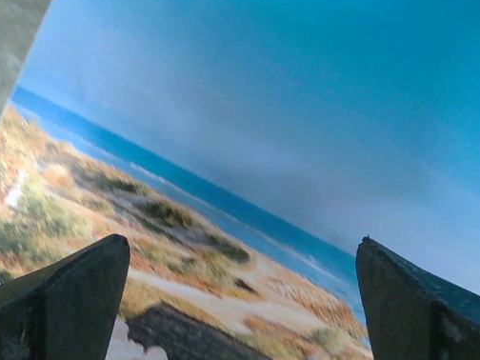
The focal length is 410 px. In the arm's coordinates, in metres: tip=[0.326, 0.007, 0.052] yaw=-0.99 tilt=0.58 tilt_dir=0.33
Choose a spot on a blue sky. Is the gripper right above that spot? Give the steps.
Blue sky: at (413, 102)
Where the gripper would land: (229, 202)
Error right in the image ≈ 0.084 m
Error up in the image ≈ 0.046 m
Image right, in the arm's axes = (cos(yaw), sin(yaw)) = (cos(-0.99), sin(-0.99)) = (0.549, -0.836)
Image up, in the arm's axes = (-sin(yaw), cos(yaw)) = (0.836, 0.549)
Move = error right × image right + error up × image up = 0.084 × (0.549, -0.836) + 0.046 × (0.836, 0.549) = (0.085, -0.045) m
Goal = tip + move = (0.326, 0.007) + (0.085, -0.045) = (0.411, -0.038) m
Length of the move = √(0.085² + (-0.045)²) = 0.096 m
Lined up (within 0.02 m)? 0.096 ≥ 0.02, so no
